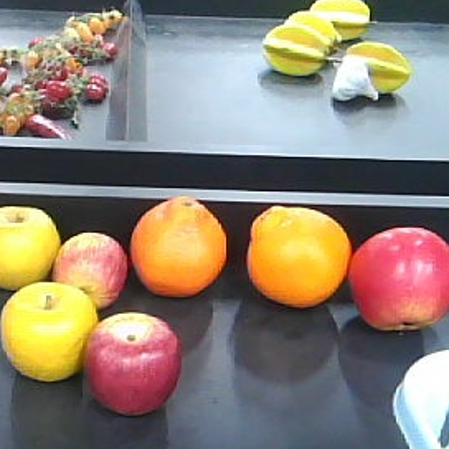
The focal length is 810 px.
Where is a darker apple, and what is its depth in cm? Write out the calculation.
Location: (403, 274)
Endpoints: (404, 226), (404, 329)
Apparent size = 329 - 226 = 103 px
True size ~ 8.9 cm
Distance = focal length * true size / apparent size = 810 * 8.9 / 103 = 70.0 cm
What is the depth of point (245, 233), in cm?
81.2
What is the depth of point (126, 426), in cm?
63.3
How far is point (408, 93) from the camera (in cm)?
119.9
